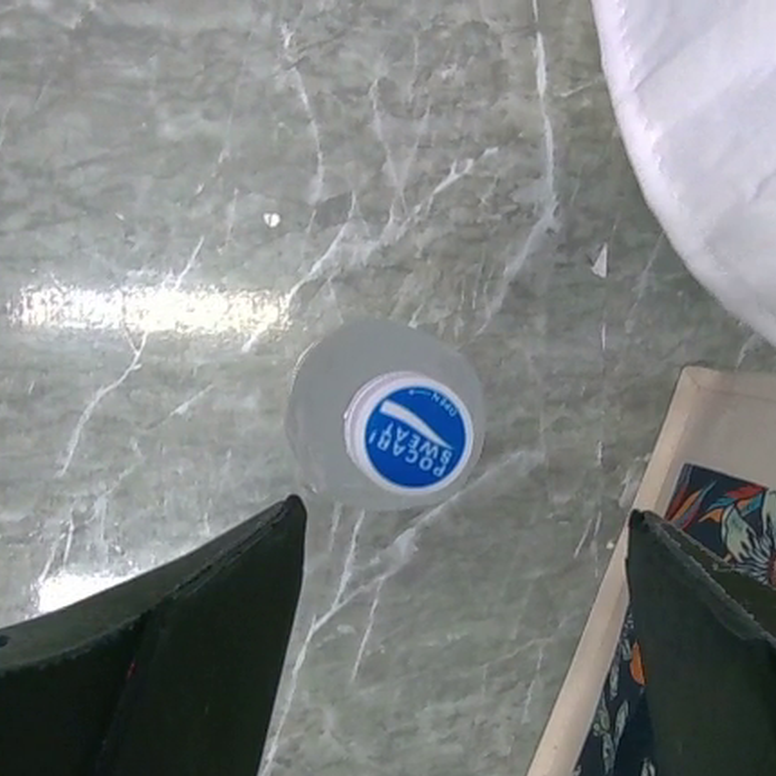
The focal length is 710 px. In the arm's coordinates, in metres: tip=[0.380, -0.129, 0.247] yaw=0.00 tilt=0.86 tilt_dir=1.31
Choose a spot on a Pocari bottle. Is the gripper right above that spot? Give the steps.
Pocari bottle: at (385, 405)
Going straight down, the gripper lands at: (440, 503)
Error right in the picture ≈ -0.013 m
Error up in the picture ≈ 0.024 m
Picture right, in the arm's axes = (cos(yaw), sin(yaw)) = (cos(0.00), sin(0.00)) = (1.000, 0.000)
Picture up, in the arm's axes = (-sin(yaw), cos(yaw)) = (0.000, 1.000)
Move = error right × picture right + error up × picture up = -0.013 × (1.000, 0.000) + 0.024 × (0.000, 1.000) = (-0.013, 0.024) m
New position = tip + move = (0.380, -0.129) + (-0.013, 0.024) = (0.367, -0.105) m
Distance to move = √((-0.013)² + 0.024²) = 0.027 m
Lined up (within 0.02 m)? 0.027 ≥ 0.02, so no
